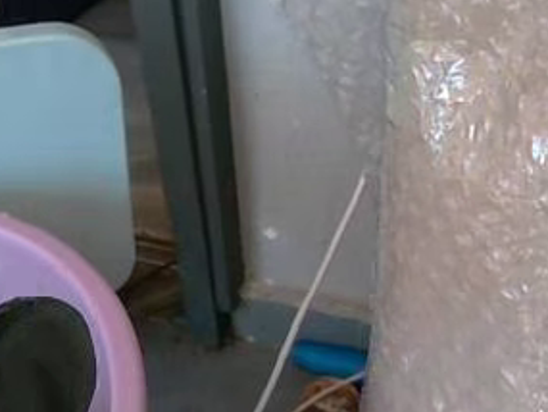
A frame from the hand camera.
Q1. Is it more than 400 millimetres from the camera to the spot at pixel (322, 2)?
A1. No

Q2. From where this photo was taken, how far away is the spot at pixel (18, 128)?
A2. 471 millimetres

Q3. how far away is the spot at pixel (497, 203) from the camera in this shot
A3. 218 millimetres

